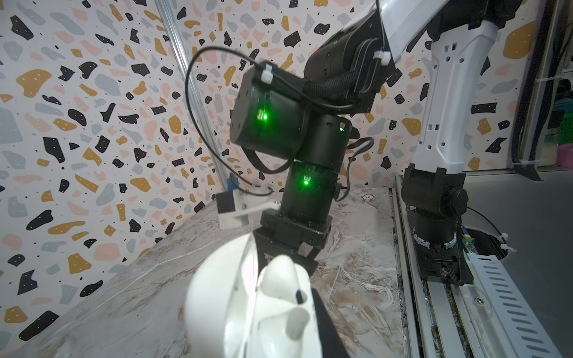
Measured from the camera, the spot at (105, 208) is 576 mm away.
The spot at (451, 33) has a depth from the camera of 275 mm.
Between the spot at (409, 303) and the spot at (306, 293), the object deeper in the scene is the spot at (409, 303).
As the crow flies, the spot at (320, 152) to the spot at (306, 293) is 151 mm.
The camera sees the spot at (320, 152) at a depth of 203 mm.
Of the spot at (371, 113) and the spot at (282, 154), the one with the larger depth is the spot at (371, 113).
